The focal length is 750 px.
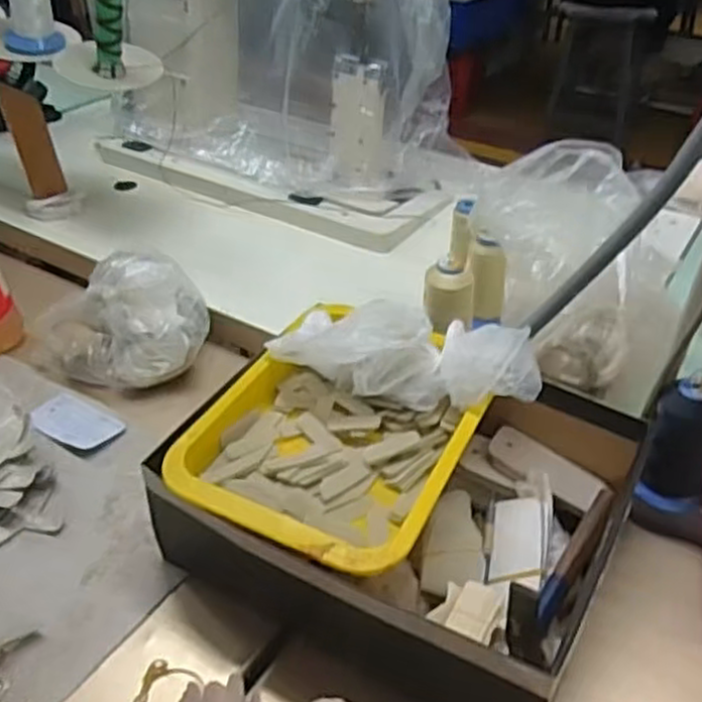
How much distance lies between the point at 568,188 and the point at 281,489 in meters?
0.410

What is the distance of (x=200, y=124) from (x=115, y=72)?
22.6 centimetres

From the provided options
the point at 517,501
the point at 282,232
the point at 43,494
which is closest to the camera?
the point at 517,501

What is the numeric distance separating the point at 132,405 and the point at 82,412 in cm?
4.9

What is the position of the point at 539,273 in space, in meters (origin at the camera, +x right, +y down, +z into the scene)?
(0.167, -0.069, 0.652)

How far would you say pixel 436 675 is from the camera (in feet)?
1.803

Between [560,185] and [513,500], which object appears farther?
[560,185]

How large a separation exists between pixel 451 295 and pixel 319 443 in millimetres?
226

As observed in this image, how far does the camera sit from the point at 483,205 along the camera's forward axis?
2.475ft

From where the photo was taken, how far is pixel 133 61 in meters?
0.899

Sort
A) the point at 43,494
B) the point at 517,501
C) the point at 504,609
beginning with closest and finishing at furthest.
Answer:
the point at 504,609 → the point at 517,501 → the point at 43,494

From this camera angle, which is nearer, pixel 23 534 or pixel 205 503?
pixel 205 503

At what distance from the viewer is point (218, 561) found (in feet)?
2.023

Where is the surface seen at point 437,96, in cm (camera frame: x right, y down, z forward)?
(14.0, -41.5, 118.6)

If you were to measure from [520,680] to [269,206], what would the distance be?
719 millimetres

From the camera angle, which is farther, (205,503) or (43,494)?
(43,494)

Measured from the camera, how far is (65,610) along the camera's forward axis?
23.79 inches

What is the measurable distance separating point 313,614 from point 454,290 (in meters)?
0.339

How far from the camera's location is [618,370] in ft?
2.185

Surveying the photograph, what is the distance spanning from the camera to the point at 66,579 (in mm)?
624

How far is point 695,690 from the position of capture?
534mm

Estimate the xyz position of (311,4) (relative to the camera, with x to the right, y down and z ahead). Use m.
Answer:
(-0.051, -0.443, 0.935)

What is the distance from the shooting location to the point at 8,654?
57.4 centimetres
